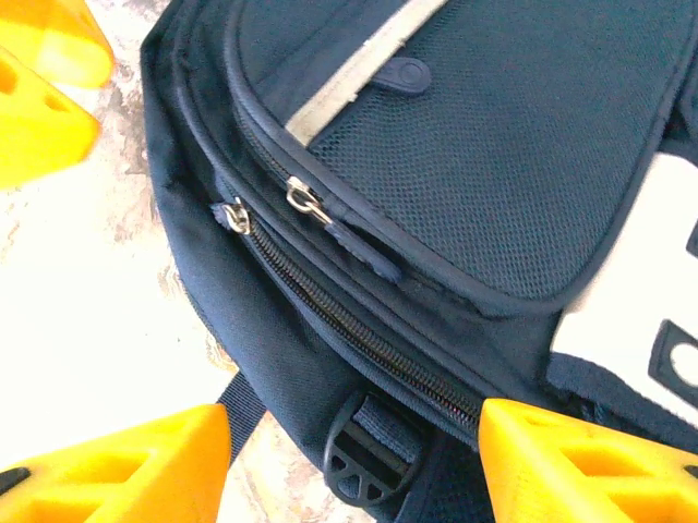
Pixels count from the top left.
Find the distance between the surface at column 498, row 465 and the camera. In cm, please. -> 8.3cm
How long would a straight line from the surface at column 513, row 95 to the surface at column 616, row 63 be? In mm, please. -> 64mm
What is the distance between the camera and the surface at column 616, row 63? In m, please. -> 0.192m
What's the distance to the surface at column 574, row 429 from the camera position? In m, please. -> 0.075m
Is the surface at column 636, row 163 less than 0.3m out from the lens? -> Yes
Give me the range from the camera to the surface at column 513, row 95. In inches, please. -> 6.7in
